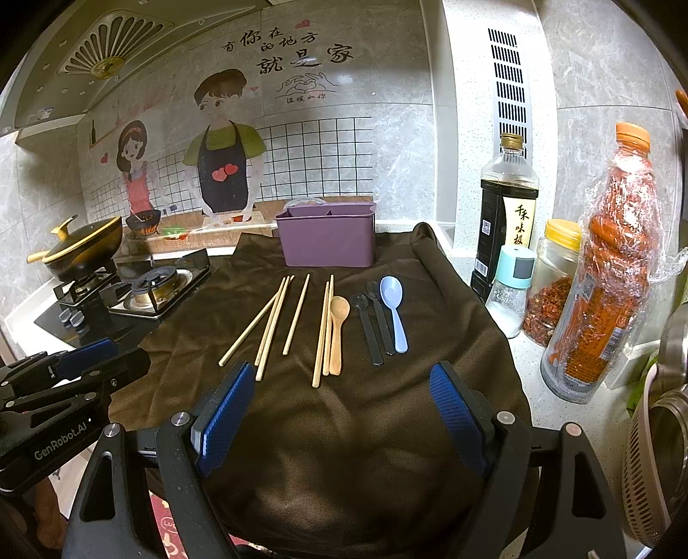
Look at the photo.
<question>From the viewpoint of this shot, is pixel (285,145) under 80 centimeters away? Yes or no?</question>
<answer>Yes</answer>
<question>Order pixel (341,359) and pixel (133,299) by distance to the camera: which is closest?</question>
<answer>Pixel (341,359)</answer>
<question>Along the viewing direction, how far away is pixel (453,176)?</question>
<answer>40.1 centimeters</answer>
